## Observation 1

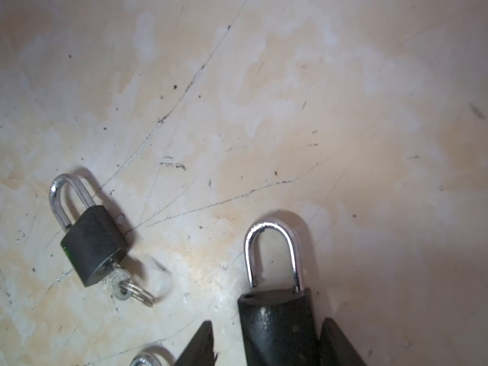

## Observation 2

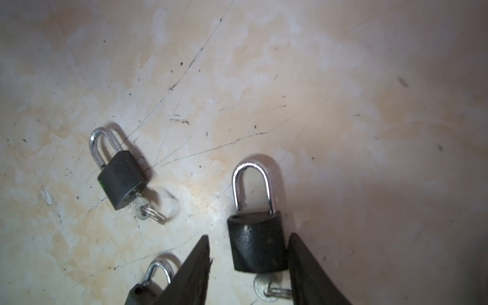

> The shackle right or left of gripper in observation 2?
left
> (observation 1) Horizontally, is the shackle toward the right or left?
left
